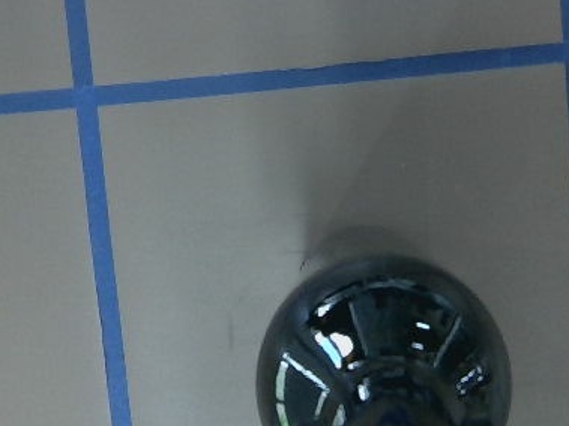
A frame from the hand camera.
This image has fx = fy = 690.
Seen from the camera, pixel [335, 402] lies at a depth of 7 inches.
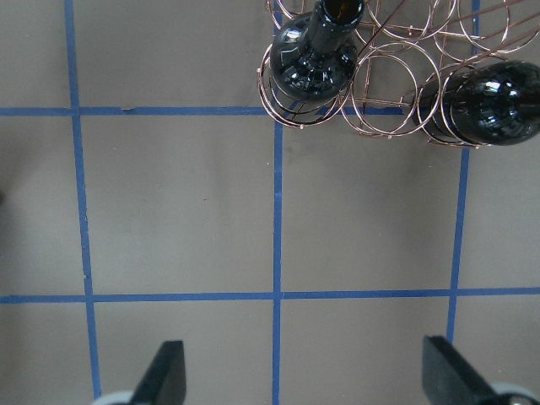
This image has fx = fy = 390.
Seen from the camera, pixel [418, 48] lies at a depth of 16 inches.
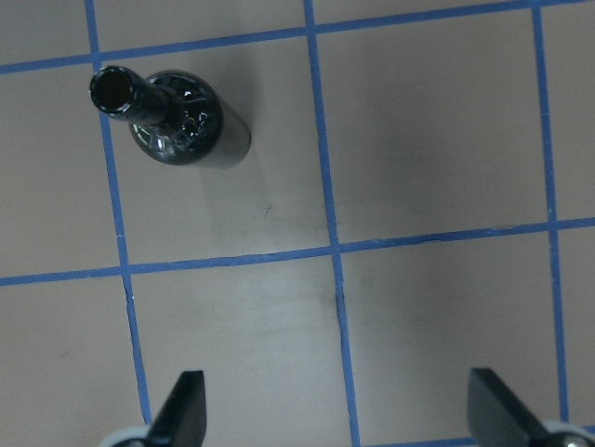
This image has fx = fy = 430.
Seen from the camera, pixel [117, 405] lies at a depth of 20 inches.
